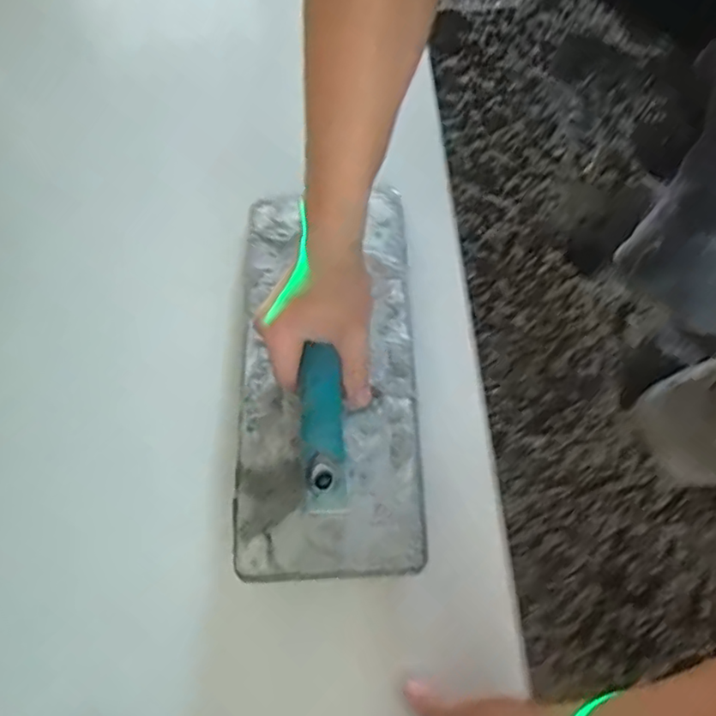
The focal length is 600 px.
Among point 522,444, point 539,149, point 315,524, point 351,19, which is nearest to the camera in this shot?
point 351,19

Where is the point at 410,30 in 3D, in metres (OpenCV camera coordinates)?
(0.033, -0.207, 0.386)

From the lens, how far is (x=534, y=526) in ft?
1.54

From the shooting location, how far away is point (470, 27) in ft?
2.17

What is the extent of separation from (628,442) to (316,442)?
0.840 ft

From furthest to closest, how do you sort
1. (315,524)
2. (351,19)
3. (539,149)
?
(539,149) > (315,524) > (351,19)

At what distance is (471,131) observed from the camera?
607mm

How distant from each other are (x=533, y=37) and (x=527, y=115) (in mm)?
106

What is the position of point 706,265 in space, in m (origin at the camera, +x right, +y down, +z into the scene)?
(0.113, -0.030, 0.195)

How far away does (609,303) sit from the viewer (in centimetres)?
53.3

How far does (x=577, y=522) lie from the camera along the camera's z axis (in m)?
0.46

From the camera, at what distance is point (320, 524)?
43.9 cm

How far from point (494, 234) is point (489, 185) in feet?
0.20

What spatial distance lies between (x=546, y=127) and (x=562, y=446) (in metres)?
0.32

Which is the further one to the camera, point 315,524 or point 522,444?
point 522,444

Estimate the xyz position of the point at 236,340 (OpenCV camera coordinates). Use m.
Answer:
(-0.105, -0.014, 0.518)

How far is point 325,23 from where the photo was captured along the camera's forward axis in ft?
1.25

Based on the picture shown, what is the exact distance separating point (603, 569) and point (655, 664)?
7.0 cm

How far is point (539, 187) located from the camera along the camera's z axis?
563 mm

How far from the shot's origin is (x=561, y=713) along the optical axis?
0.34 metres

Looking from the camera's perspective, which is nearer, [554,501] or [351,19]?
[351,19]

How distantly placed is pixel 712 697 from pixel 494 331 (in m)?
0.32

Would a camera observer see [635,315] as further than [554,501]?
Yes
